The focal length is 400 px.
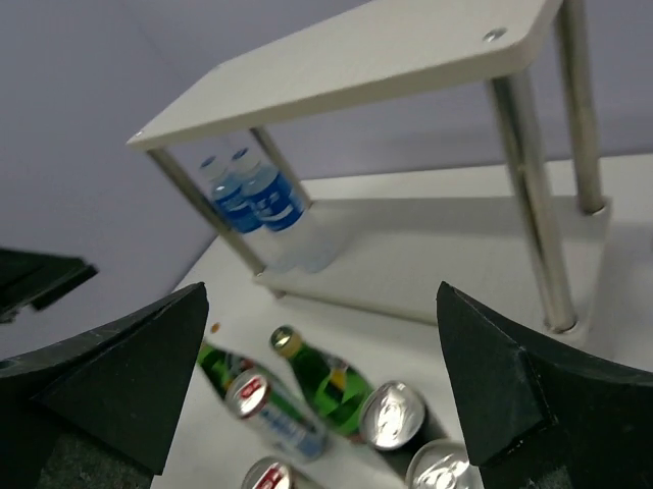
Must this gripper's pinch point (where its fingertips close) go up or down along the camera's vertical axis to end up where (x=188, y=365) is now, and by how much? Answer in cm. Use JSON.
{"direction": "down", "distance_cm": 2.2}

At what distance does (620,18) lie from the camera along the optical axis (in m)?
0.464

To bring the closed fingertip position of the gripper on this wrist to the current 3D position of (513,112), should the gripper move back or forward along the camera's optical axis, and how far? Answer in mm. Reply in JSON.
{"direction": "forward", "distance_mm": 90}

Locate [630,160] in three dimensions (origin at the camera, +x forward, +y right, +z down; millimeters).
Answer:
(554, 412, -115)

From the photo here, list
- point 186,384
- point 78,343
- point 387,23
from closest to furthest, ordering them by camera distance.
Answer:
point 78,343 < point 186,384 < point 387,23

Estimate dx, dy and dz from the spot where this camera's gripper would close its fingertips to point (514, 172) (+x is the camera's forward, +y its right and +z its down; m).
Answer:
(0.122, 0.127, -0.066)

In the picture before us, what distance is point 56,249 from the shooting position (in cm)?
75.1

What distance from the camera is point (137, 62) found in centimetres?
85.0

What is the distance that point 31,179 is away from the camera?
71.5 centimetres

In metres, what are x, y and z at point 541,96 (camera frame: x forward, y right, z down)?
(0.573, 0.297, -0.211)

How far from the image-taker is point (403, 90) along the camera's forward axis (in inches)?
9.96

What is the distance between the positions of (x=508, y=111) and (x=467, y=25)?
60mm

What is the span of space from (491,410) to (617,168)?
599 mm

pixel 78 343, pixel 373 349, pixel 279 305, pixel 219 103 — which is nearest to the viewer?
pixel 78 343

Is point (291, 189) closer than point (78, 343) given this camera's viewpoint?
No

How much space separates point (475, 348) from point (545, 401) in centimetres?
3.5

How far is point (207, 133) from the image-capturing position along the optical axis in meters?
0.404

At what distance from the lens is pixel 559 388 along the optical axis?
6.6 cm

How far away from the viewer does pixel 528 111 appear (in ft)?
0.785

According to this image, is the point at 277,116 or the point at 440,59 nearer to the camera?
the point at 440,59

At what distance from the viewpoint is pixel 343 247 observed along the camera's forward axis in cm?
62.4

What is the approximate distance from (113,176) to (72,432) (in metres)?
0.871

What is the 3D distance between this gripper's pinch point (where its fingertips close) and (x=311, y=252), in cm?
44.3

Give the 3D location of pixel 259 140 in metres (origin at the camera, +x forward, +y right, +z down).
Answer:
(0.643, -0.121, -0.164)

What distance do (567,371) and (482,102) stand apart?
0.635m

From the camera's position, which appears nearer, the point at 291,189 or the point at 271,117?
the point at 271,117

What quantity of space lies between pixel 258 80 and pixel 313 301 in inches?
14.63
